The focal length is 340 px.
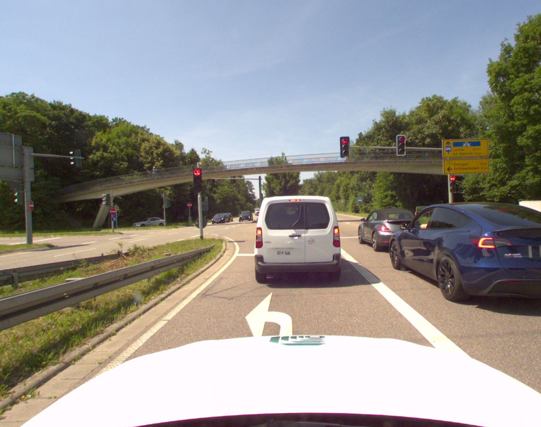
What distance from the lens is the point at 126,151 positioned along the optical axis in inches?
2307

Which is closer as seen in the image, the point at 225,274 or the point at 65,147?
the point at 225,274

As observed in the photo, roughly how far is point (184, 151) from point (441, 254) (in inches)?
3025

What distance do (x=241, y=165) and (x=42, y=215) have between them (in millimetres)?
28720

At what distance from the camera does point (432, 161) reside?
31903 millimetres

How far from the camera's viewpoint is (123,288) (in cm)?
643

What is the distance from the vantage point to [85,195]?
49189 millimetres

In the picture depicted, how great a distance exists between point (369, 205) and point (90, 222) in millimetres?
42524

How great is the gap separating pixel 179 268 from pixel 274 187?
39231 mm

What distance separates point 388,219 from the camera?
11508mm

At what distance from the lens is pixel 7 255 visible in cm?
1744

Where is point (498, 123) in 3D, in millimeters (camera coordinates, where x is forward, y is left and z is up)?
(22290, -15816, 6171)

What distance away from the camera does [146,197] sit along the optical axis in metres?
55.3

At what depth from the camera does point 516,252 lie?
14.8 ft

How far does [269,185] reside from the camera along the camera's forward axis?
161ft

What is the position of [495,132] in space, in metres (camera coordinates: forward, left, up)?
(24.47, -17.07, 6.05)

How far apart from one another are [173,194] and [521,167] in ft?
159

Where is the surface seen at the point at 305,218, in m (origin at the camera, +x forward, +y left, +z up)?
(6.76, -0.73, -0.09)

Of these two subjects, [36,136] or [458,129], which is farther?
[36,136]

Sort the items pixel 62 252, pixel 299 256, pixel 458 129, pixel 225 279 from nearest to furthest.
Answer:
pixel 299 256, pixel 225 279, pixel 62 252, pixel 458 129

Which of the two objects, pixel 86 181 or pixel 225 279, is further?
pixel 86 181

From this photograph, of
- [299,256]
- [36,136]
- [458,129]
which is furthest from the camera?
[36,136]

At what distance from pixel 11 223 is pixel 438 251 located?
54390 mm
